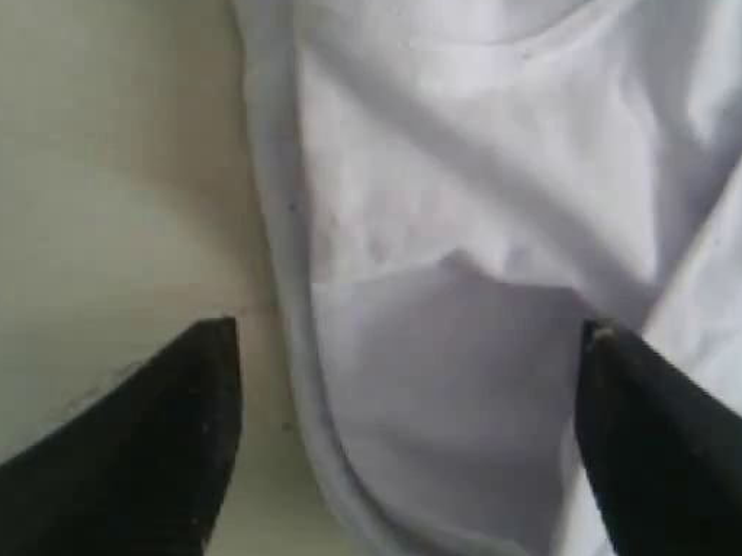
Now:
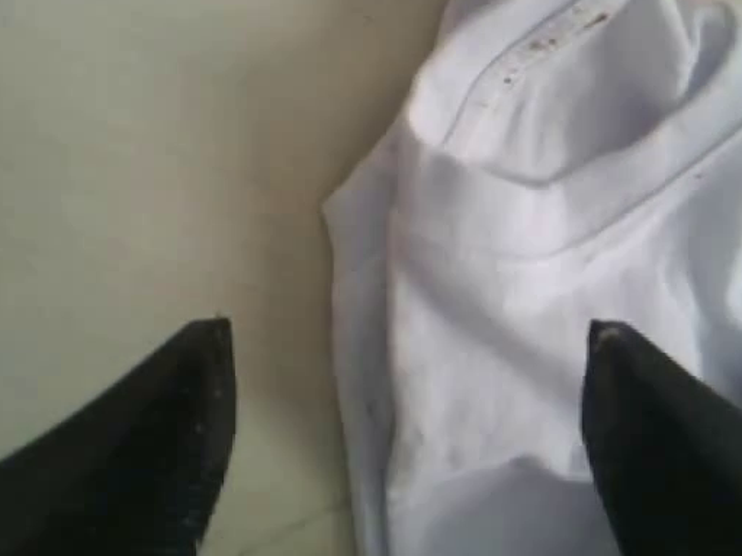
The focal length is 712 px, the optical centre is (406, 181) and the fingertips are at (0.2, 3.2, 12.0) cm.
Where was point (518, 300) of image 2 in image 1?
[437, 82]
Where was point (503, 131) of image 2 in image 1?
out of view
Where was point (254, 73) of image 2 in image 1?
out of view
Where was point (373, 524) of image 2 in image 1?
[300, 319]
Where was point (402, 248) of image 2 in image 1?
[308, 25]
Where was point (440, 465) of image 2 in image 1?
[361, 256]
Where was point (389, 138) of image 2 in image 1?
out of view
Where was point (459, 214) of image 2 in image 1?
out of view
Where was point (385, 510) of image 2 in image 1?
[311, 303]
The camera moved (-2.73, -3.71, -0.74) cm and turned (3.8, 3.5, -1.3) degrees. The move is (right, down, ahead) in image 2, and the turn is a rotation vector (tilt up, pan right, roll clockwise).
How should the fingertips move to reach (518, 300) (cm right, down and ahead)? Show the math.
In image 1: (437, 82)
Lens distortion: small
Corrected for the turn = (437, 82) rotated by (-3.8, -3.5, 1.3) degrees = (395, 130)
Shift in y = 130 - 300 = -170 px
Pixels from centre = 130 - 181 = -51 px
Depth = (focal length * move down - pixels from centre * move ahead) / shift = (712 * (-3.71) - (-51) * (-0.74)) / (-170) = (-2641.52 - 37.74) / (-170) = -2679.26 / (-170) = 15.8 cm
Right of the camera = (x - centre x) * depth / focal length = (518 - 406) * 15.8 / 712 = 2.5 cm
Down from the camera = (y - centre y) * depth / focal length = (300 - 181) * 15.8 / 712 = 2.6 cm
Offset = (right, down, depth) - fingertips = (2.5, 2.6, 15.8) - (0.2, 3.2, 12.0) = (2.3, -0.6, 3.8) cm
Between the fingers? no
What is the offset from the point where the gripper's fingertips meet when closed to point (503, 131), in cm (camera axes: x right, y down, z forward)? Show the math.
In image 1: out of view, so can't triangulate
Depth: about 17.4 cm
Right of the camera = (x - centre x) * depth / focal length = (503 - 406) * 17.4 / 712 = 2.4 cm
Down from the camera = (y - centre y) * depth / focal length = (131 - 181) * 17.4 / 712 = -1.2 cm
Offset = (right, down, depth) - fingertips = (2.4, -1.2, 17.4) - (0.2, 3.2, 12.0) = (2.2, -4.4, 5.4) cm
Between the fingers? no
